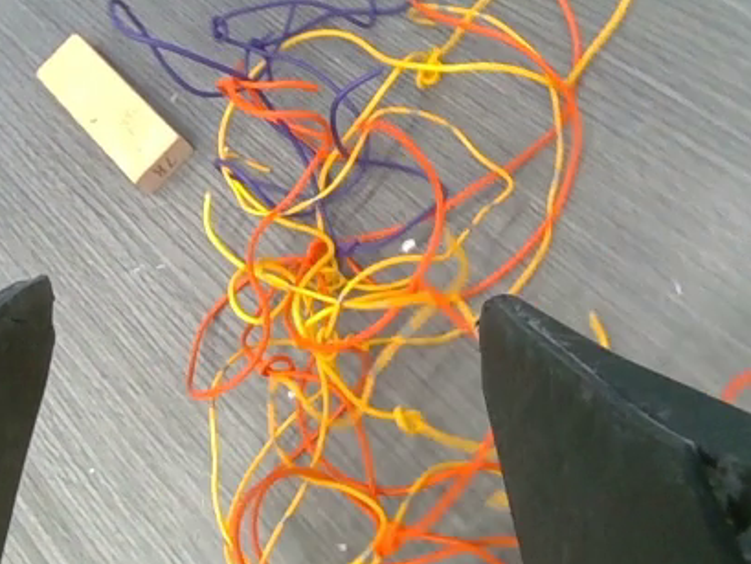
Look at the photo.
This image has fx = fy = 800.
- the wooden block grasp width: 2.4 centimeters
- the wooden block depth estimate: 30.3 centimeters
